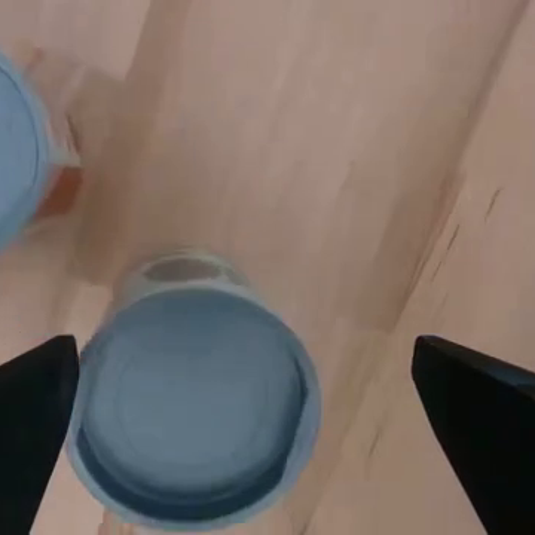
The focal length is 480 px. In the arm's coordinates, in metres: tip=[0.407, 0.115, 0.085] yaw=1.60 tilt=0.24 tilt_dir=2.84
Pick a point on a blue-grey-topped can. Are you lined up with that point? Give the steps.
Blue-grey-topped can: pixel (189, 401)
Where the gripper would land: (246, 337)
Gap right in the image ~ -0.015 m
Gap up in the image ~ -0.018 m
Image right, in the arm's axes = (cos(yaw), sin(yaw)) = (cos(1.60), sin(1.60)) = (-0.029, 1.000)
Image up, in the arm's axes = (-sin(yaw), cos(yaw)) = (-1.000, -0.029)
Move = gap right * image right + gap up * image up = -0.015 * (-0.029, 1.000) + (-0.018) * (-1.000, -0.029) = (0.018, -0.014) m
Goal = tip + move = (0.407, 0.115) + (0.018, -0.014) = (0.425, 0.101) m
Length of the move = sqrt(0.018**2 + (-0.014)**2) = 0.023 m
Lined up (within 0.02 m)? 0.023 >= 0.02, so no
